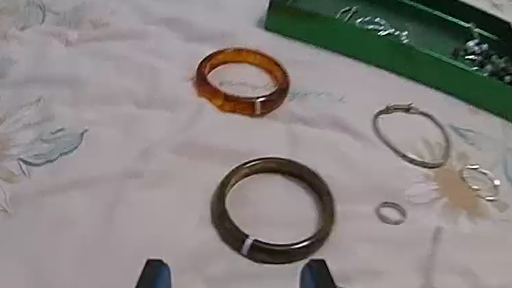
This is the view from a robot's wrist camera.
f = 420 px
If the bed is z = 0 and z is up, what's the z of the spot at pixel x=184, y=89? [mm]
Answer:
0 millimetres
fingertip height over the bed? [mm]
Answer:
88 millimetres
